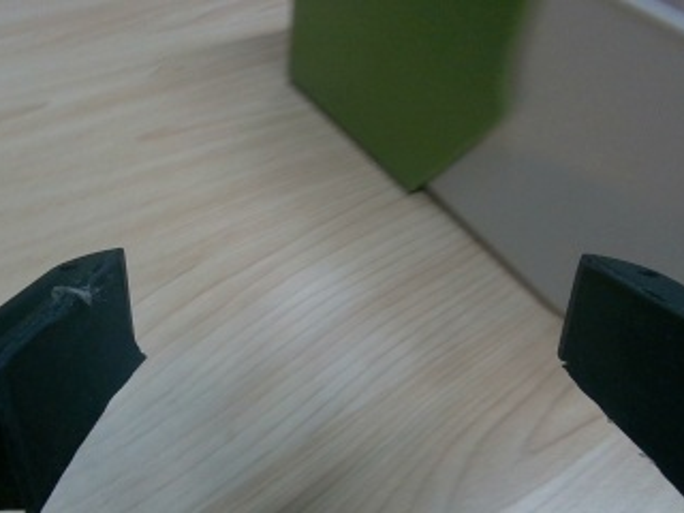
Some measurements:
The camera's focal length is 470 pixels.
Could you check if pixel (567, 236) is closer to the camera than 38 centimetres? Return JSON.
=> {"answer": true}
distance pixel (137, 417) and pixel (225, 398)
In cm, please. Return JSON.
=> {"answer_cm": 3.0}
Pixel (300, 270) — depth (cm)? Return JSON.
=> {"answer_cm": 20.4}
